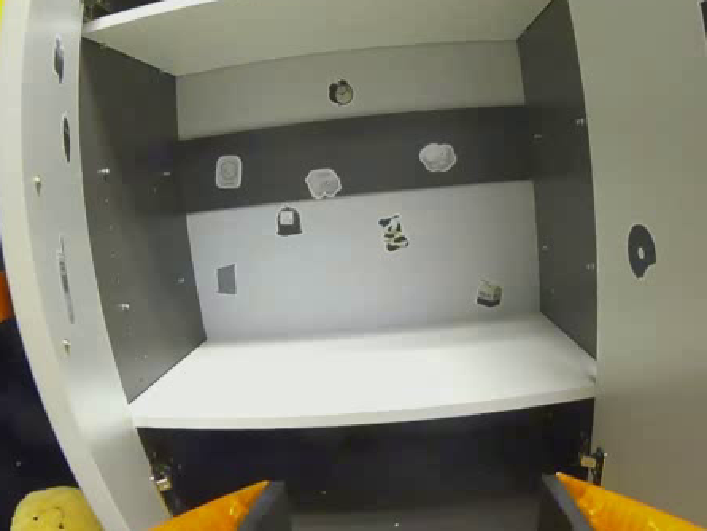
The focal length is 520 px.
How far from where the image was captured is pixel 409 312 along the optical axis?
71.2 cm

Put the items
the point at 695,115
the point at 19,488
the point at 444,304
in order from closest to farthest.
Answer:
the point at 695,115 < the point at 444,304 < the point at 19,488

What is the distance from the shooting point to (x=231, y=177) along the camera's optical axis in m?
0.69

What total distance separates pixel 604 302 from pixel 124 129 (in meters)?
0.55

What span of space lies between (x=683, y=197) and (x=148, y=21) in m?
0.52

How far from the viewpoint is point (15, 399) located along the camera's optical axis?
0.85m

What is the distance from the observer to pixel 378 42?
61.1cm

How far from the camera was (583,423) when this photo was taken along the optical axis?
0.46m

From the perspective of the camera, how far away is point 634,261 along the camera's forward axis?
335 millimetres

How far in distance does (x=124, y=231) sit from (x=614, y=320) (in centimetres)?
51.0

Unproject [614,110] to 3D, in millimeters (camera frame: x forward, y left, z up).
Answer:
(332, -195, 134)

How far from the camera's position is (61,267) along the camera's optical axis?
38.6cm

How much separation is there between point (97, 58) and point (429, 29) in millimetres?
400

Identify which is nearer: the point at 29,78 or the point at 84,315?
the point at 29,78

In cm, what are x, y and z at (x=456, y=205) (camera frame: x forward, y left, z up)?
(67.6, -14.0, 9.2)

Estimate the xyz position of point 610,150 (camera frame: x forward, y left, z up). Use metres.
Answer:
(0.352, -0.200, 0.103)

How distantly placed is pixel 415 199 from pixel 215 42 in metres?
0.35

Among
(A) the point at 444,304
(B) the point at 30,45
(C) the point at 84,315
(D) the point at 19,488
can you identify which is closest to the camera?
(B) the point at 30,45

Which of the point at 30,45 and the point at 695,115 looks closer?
the point at 695,115

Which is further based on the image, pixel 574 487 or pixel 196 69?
pixel 196 69

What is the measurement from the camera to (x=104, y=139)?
49.4 centimetres

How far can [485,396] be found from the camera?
1.478ft

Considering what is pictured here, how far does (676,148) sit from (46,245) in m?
0.46
